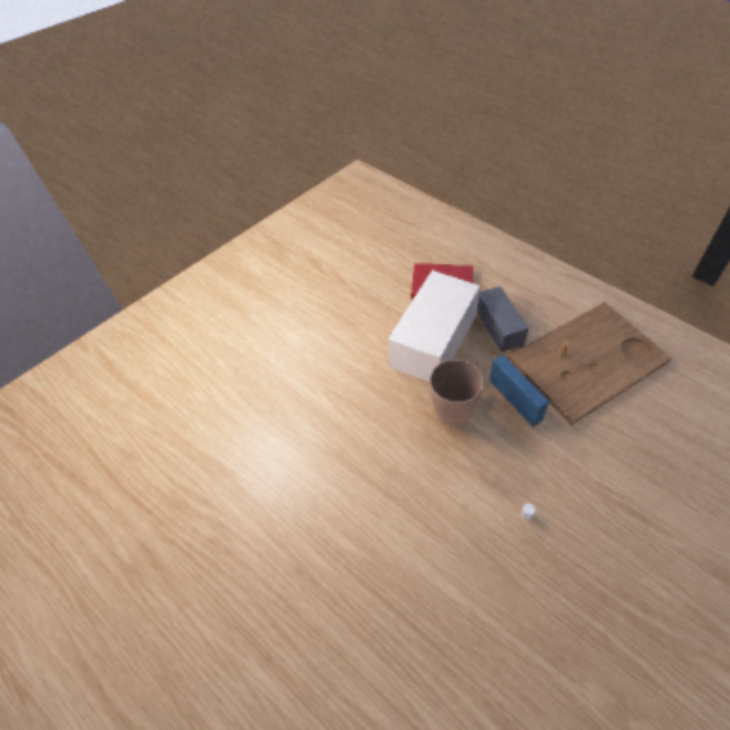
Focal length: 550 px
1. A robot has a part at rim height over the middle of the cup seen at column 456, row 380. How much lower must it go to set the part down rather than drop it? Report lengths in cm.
8cm
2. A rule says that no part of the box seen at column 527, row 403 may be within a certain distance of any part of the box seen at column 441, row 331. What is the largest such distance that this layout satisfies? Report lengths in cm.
7cm
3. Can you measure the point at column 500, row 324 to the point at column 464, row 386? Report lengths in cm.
13cm
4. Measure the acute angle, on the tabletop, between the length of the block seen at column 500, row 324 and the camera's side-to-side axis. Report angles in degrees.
72 degrees
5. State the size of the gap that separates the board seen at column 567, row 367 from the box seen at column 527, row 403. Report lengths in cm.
3cm
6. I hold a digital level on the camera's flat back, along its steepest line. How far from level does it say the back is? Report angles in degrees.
37 degrees
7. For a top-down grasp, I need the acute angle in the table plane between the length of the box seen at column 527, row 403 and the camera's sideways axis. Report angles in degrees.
59 degrees
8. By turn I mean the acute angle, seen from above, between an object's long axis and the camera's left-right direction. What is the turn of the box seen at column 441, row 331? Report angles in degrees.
62 degrees
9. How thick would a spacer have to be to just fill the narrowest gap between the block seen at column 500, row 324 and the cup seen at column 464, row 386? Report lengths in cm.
11cm
